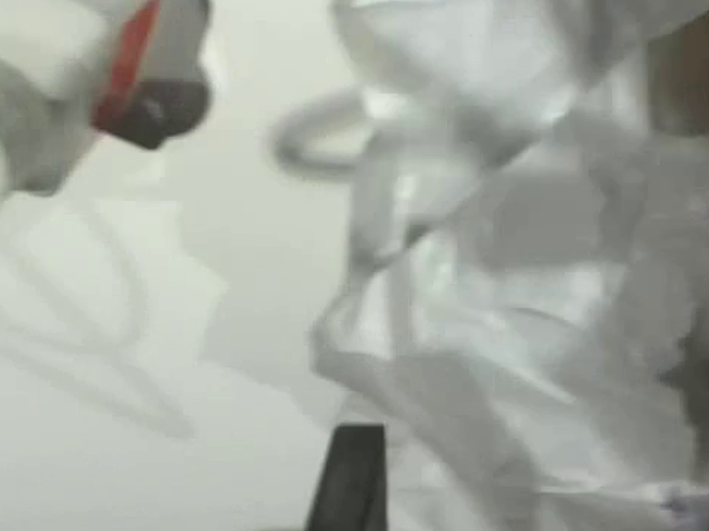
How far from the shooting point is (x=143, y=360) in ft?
1.36

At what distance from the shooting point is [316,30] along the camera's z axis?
341mm

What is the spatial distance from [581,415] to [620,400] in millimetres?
13

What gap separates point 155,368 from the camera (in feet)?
1.36

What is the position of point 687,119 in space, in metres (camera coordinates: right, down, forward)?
(0.100, -0.044, 0.322)

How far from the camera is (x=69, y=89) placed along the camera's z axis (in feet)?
0.89

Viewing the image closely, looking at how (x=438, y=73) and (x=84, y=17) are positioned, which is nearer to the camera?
(x=438, y=73)

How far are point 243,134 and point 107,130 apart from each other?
44 millimetres

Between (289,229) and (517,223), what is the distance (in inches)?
3.79

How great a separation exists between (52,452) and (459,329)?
0.660ft

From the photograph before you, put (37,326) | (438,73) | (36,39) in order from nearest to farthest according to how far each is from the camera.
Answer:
(438,73), (36,39), (37,326)

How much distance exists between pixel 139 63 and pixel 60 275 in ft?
0.32

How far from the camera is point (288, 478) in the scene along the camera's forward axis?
0.44 m

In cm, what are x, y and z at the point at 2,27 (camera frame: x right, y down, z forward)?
(-8.1, -5.5, 26.8)

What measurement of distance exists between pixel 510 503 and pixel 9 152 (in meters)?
0.17

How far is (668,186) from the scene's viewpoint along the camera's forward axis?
337mm

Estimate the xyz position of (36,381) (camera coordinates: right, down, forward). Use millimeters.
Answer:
(-119, 44, 427)

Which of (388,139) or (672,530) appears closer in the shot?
(388,139)

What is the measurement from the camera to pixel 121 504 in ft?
1.49

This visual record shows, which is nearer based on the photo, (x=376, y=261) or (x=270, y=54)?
(x=376, y=261)

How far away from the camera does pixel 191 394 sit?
16.55 inches

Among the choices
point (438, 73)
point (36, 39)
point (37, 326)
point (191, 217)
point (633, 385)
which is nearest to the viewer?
point (438, 73)

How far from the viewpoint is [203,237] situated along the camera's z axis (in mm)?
384
